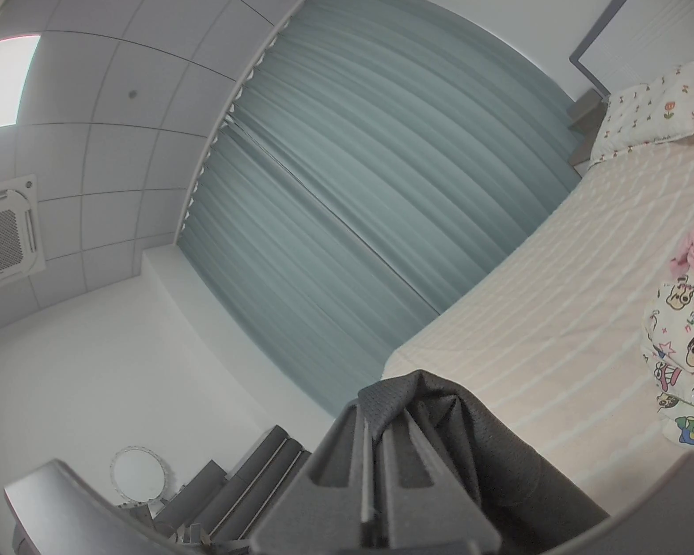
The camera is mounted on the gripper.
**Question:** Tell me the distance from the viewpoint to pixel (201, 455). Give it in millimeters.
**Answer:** about 1510 mm

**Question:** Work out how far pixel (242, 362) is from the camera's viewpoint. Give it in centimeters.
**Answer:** about 211.1 cm

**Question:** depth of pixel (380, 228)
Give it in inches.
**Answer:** about 60.0 in

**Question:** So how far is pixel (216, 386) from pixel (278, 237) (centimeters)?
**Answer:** about 163.7 cm

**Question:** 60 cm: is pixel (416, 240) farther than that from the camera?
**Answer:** yep

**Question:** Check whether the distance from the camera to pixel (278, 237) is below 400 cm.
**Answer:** yep

